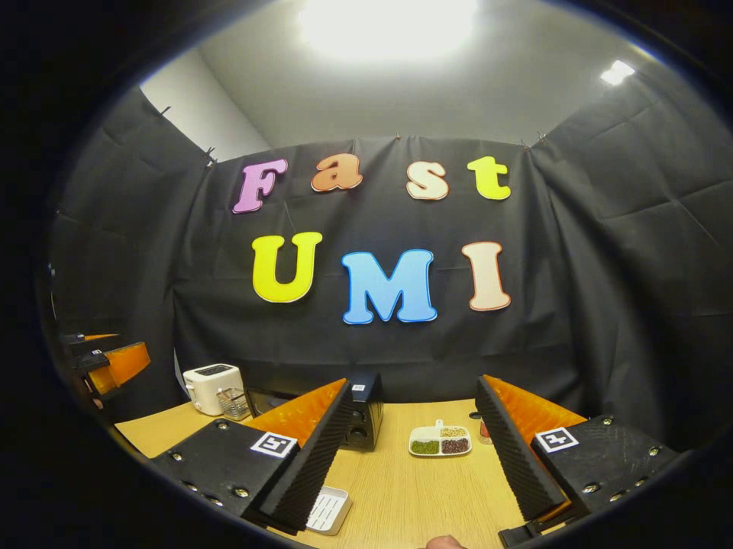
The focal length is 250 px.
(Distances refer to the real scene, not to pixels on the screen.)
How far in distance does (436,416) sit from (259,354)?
70.7 centimetres

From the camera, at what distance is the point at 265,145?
2.48m

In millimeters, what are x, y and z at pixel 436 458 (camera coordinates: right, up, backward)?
(128, -461, -376)

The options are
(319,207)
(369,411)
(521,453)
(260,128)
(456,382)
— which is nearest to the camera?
(521,453)

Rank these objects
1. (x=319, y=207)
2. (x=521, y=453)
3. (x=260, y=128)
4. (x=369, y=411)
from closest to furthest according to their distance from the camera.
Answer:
1. (x=521, y=453)
2. (x=369, y=411)
3. (x=319, y=207)
4. (x=260, y=128)

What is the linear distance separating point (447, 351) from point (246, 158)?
56.97 inches

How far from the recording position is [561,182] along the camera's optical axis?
74.2 cm

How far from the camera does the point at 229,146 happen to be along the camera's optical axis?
1920 mm

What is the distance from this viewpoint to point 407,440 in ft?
1.56

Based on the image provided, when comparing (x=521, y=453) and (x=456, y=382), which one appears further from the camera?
(x=456, y=382)

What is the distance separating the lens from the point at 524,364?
690mm

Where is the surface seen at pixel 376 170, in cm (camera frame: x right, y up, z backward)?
(2.6, 52.8, -100.6)

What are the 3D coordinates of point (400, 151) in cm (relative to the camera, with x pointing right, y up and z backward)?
(13.7, 67.1, -102.9)

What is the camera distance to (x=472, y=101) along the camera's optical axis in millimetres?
1586

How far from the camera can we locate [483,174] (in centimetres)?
94.5

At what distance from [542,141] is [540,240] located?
67.1cm

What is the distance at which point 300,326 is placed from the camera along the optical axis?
0.88 m

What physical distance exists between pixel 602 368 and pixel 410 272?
0.81 metres

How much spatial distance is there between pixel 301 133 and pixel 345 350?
9.040 ft

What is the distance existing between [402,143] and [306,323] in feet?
3.37

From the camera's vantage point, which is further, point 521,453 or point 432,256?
point 432,256

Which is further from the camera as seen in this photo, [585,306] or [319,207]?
[319,207]

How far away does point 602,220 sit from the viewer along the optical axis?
54.0 centimetres
